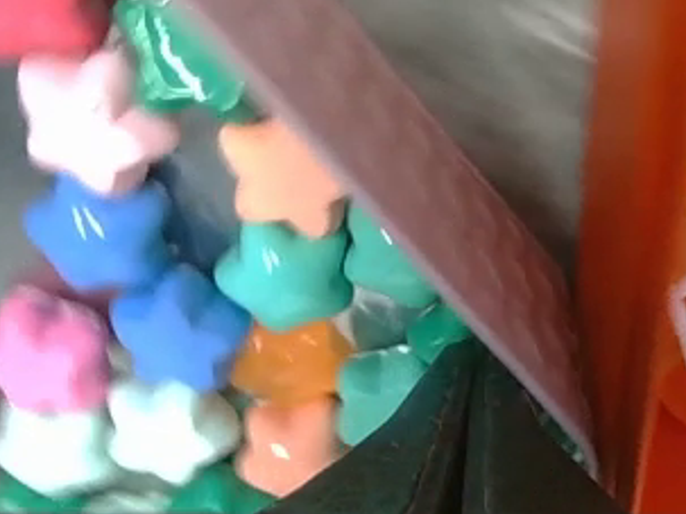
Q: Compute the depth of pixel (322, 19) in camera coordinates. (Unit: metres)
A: 0.134 m
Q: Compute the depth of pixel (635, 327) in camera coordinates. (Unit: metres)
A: 0.115 m
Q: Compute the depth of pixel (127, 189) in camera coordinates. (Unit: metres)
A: 0.148 m
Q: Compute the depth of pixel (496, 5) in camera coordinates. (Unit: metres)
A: 0.142 m
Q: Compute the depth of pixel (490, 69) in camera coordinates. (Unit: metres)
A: 0.147 m
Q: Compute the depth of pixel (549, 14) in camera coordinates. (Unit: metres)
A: 0.140 m
